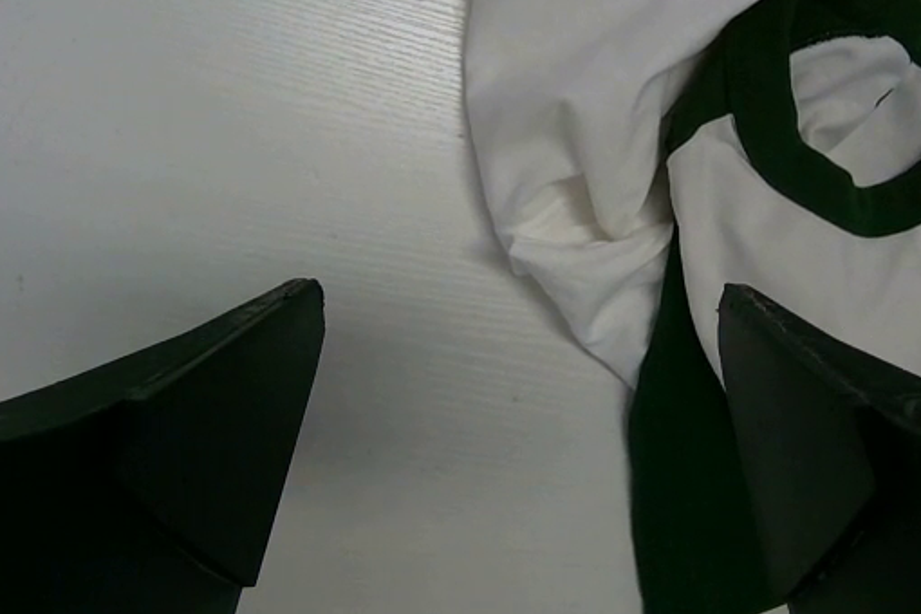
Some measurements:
Q1. Does the TCP fall short of the green-and-white shirt located at x=882, y=266 after 20cm along its heading?
A1. no

Q2. does the gripper need to shift left to line up with the green-and-white shirt located at x=882, y=266
A2. no

Q3. What is the depth gap between the gripper fingertips and the crumpled white shirt located at x=575, y=11, along the approach direction only, in centimetres? Roughly is fine.
A3. 17cm

Q4. is the crumpled white shirt located at x=575, y=11 left of the jaws
A4. no

